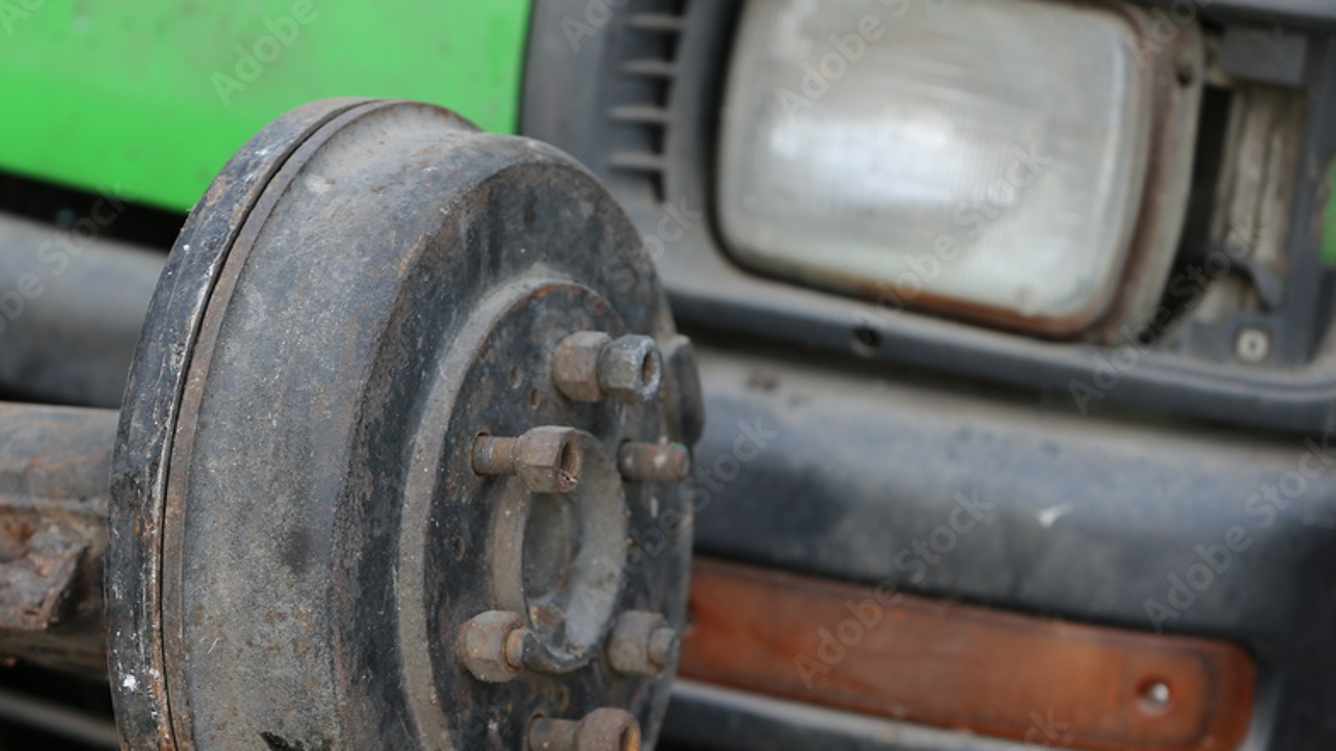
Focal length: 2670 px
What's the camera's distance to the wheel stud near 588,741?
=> 84.7 cm or so.
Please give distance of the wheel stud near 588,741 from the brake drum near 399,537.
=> That's roughly 10.5 cm.
